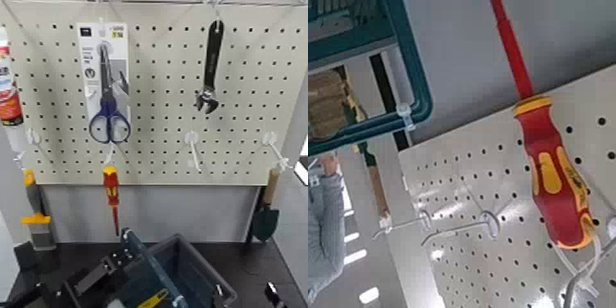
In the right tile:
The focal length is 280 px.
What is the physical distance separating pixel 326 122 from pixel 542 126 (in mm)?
1900

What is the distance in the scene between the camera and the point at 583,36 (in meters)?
0.258

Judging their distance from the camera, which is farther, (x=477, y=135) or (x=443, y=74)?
(x=443, y=74)

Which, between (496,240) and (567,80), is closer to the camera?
(567,80)

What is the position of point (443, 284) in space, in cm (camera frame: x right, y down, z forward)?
(-3.6, 24.7, 52.2)

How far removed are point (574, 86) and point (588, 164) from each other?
0.226 ft

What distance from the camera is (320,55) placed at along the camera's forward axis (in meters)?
0.308

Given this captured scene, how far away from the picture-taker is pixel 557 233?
0.585 ft

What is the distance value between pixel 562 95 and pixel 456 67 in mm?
185

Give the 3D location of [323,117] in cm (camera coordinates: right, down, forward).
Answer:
(-92.7, -24.6, 179.4)

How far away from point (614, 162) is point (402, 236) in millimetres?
2083

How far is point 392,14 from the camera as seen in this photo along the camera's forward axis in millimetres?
160

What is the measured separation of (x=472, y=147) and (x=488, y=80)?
3.40 inches

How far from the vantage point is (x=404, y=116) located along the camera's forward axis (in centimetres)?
16.4

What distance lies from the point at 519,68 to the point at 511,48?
0.59 inches

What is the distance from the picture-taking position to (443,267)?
505 mm

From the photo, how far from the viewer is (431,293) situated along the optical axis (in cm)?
224.8

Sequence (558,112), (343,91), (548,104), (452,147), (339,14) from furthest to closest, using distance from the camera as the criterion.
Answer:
(343,91) > (452,147) > (339,14) > (558,112) > (548,104)

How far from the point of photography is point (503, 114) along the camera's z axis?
1.024 ft

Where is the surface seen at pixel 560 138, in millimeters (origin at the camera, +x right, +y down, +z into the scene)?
(61, -10, 180)

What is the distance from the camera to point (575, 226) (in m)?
0.174

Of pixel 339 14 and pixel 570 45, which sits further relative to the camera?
pixel 339 14

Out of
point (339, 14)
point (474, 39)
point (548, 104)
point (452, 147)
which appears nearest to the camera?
point (548, 104)
